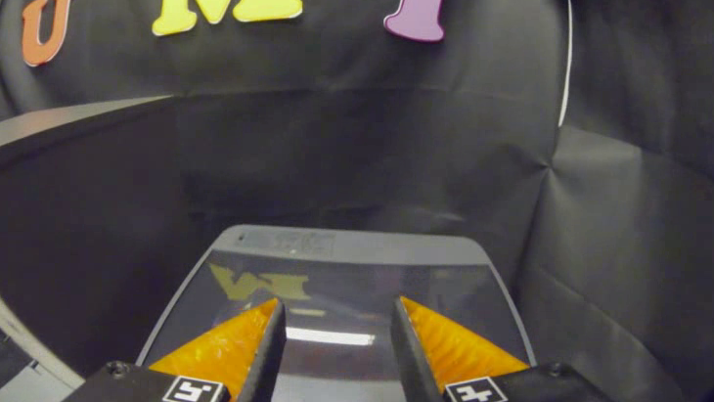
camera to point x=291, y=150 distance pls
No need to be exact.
Looks like 19 inches.
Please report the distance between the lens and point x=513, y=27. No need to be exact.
Depth: 15 inches.
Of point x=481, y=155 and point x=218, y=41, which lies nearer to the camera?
Point x=218, y=41 is closest.
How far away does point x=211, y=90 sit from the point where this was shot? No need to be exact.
About 16 inches.
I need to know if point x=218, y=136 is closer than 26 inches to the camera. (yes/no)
Yes
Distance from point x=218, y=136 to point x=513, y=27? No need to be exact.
roughly 21 inches
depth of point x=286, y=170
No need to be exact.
Close to 20 inches.
